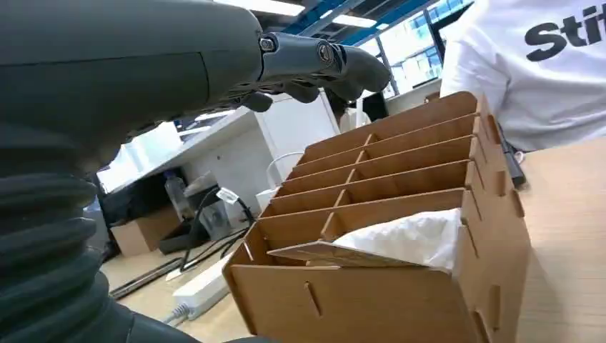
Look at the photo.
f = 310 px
how far away is the spot at pixel (463, 249) from the camera in this shot
Report lengths in centimeters.
13.8 centimeters.
Which is further off, the spot at pixel (299, 322) or the spot at pixel (427, 283)?
The spot at pixel (299, 322).
The spot at pixel (442, 279) is how far from the spot at pixel (461, 251)? Report lengths in centimeters.
1.5 centimeters.
Check the photo: how much farther is the spot at pixel (446, 214) than the spot at pixel (461, 251)? Report lengths in centimeters.
2.6 centimeters.
What's the as-the-crow-flies distance from the spot at pixel (427, 283) to the spot at pixel (299, 322)? Report lengths in centimeters.
10.4 centimeters.
